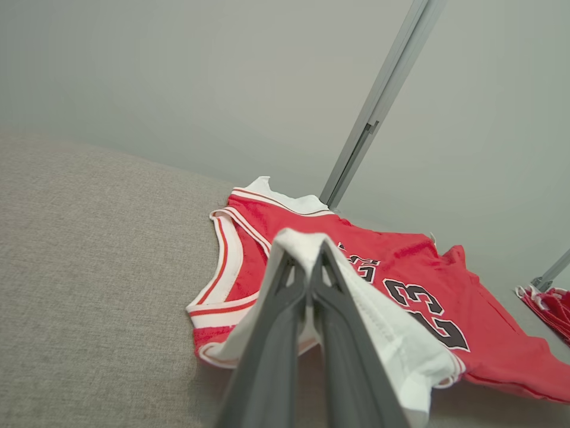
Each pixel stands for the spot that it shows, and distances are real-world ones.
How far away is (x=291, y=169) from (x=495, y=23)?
56.3 cm

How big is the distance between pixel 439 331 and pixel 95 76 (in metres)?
0.718

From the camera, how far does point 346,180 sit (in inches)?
30.33

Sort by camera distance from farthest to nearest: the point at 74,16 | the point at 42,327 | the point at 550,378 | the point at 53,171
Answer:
the point at 74,16 > the point at 53,171 > the point at 550,378 > the point at 42,327

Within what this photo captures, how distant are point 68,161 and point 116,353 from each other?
26.5cm

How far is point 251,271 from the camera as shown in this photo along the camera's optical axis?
279 mm

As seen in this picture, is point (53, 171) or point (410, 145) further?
point (410, 145)

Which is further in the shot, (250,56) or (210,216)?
(250,56)

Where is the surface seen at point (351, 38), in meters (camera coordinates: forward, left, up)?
(0.583, -0.135, 0.361)

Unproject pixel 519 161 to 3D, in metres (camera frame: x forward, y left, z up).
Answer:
(0.776, -0.673, 0.151)

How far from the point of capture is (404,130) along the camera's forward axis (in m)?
0.708

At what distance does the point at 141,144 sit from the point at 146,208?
41.5cm

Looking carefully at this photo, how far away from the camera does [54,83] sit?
58.7 centimetres

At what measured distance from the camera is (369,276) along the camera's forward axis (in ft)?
1.102

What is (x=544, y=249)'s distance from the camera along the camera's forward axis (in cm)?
98.6

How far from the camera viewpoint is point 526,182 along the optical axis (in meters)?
0.818

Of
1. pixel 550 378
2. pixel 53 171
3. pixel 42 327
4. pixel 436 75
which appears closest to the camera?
pixel 42 327

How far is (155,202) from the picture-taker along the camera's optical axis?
33.6 centimetres

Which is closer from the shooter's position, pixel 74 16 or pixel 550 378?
pixel 550 378

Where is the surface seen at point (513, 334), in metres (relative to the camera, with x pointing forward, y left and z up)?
(0.340, -0.284, -0.152)

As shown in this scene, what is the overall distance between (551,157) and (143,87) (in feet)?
3.546

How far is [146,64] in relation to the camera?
0.585m

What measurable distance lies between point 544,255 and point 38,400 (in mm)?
1386
